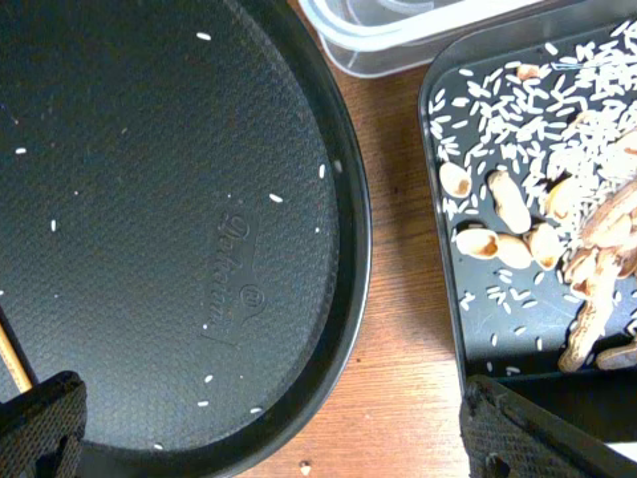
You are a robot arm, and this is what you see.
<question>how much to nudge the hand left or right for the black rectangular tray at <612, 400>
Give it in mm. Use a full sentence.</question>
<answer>Centering the tool tip on the black rectangular tray at <612, 400> calls for a sideways translation of 167 mm to the right.</answer>
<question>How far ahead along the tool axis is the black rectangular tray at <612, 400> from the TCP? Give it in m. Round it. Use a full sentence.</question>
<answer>Along the tool axis, the black rectangular tray at <612, 400> sits beyond the tool tip by 0.09 m.</answer>
